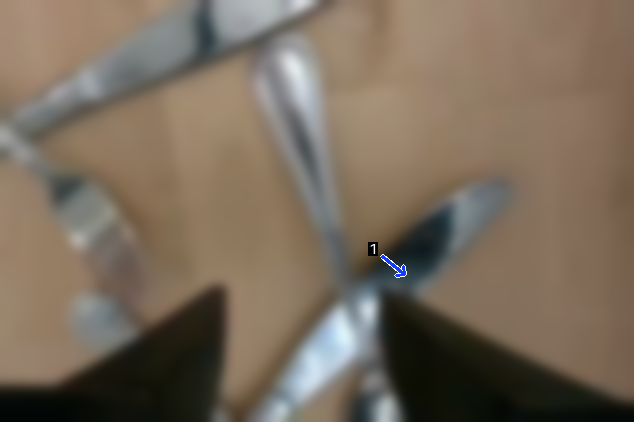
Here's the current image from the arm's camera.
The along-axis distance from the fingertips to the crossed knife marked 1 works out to 0.029 metres.
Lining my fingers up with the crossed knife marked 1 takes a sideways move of 0.036 metres right.
